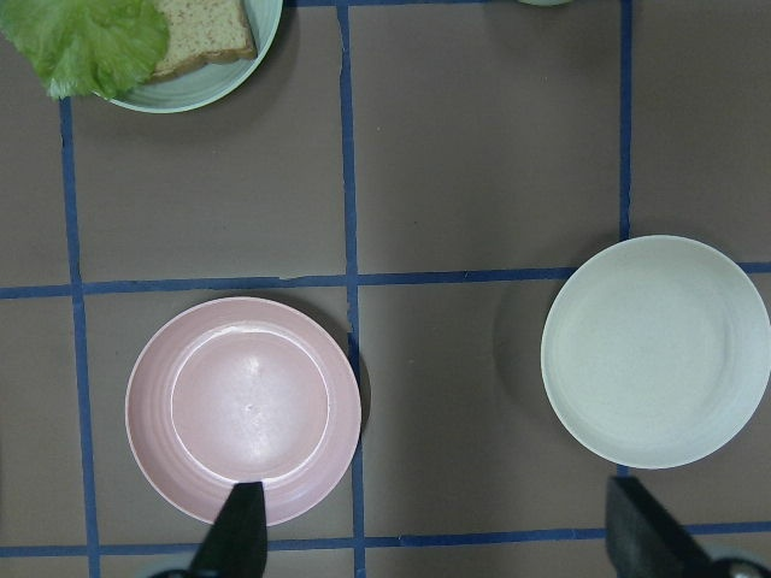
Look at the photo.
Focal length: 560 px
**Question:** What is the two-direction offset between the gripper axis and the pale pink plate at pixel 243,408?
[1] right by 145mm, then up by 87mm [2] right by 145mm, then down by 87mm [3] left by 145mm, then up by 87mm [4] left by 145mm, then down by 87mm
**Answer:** [4]

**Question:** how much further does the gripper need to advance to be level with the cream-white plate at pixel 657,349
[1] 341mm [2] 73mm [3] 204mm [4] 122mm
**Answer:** [1]

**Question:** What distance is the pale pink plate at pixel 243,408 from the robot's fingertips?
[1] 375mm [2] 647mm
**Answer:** [1]

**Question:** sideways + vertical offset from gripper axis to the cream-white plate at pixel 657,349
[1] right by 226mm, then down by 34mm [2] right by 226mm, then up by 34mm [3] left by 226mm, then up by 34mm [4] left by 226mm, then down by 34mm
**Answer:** [1]

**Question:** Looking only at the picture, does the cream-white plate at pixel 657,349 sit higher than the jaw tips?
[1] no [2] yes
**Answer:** [2]

